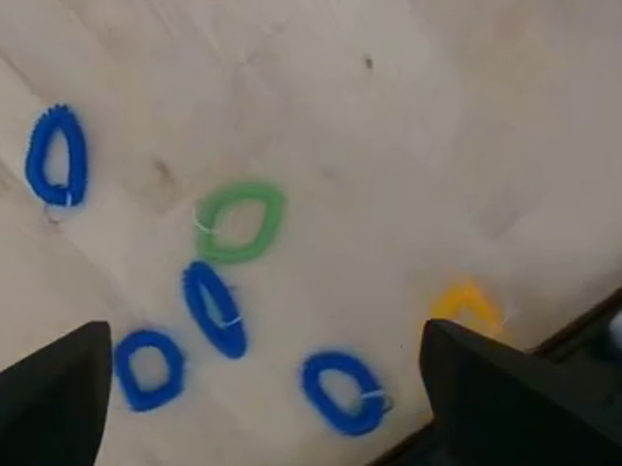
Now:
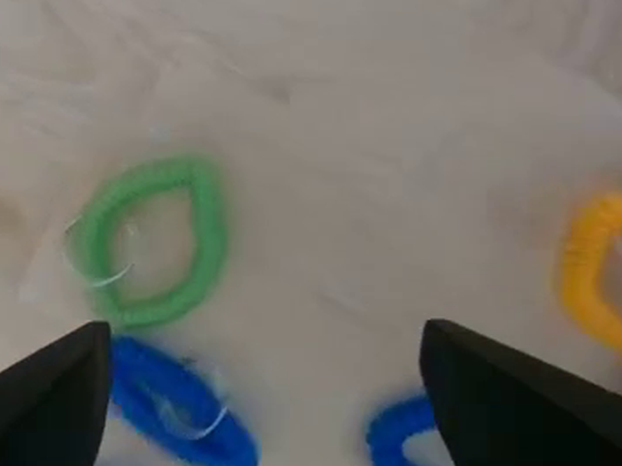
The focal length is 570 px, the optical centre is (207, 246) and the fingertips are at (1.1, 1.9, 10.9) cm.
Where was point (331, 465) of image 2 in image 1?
[279, 371]
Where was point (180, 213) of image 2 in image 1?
[258, 213]
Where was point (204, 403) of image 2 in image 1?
[231, 311]
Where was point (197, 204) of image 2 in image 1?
[268, 212]
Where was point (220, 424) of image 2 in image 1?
[234, 324]
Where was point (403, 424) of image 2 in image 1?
[326, 362]
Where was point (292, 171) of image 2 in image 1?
[319, 214]
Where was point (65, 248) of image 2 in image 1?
[195, 208]
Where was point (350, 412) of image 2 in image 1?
[299, 345]
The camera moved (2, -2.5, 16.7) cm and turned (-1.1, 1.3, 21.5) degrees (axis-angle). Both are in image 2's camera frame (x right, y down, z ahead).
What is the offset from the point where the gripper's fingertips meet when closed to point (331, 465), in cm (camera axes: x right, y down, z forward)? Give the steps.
Match in image 1: (279, 371)
Lens distortion: small
With the camera's turn undone = (279, 371) rotated by (1.1, -1.3, -21.5) degrees = (304, 327)
Parallax in y = 327 - 465 = -138 px
Pixels from centre = 327 - 246 = 81 px
Depth = (focal length · move down - pixels from centre · move ahead) / parallax = (570 · (-2.5) - 81 · 16.7) / (-138) = (-1425 - 1352.7) / (-138) = -2777.7 / (-138) = 20.1 cm
Right of the camera = (x - centre x) · depth / focal length = (331 - 207) · 20.1 / 570 = 4.4 cm
Down from the camera = (y - centre y) · depth / focal length = (465 - 246) · 20.1 / 570 = 7.7 cm
From the fingertips = (right, down, depth) - fingertips = (4.4, 7.7, 20.1) - (1.1, 1.9, 10.9) = (3.3, 5.8, 9.2) cm
Would the fingertips close on that exact spot? no
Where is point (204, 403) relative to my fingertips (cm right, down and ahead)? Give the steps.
Match in image 1: (231, 311)
Lens distortion: small
With the camera's turn undone = (231, 311) rotated by (1.1, -1.3, -21.5) degrees = (238, 289)
Parallax in y = 289 - 403 = -114 px
Pixels from centre = 289 - 246 = 43 px
Depth = (focal length · move down - pixels from centre · move ahead) / parallax = (570 · (-2.5) - 43 · 16.7) / (-114) = (-1425 - 718.1) / (-114) = -2143.1 / (-114) = 18.8 cm
Right of the camera = (x - centre x) · depth / focal length = (204 - 207) · 18.8 / 570 = -0.1 cm
Down from the camera = (y - centre y) · depth / focal length = (403 - 246) · 18.8 / 570 = 5.2 cm
From the fingertips = (right, down, depth) - fingertips = (-0.1, 5.2, 18.8) - (1.1, 1.9, 10.9) = (-1.2, 3.3, 7.9) cm
Would the fingertips close on that exact spot? no
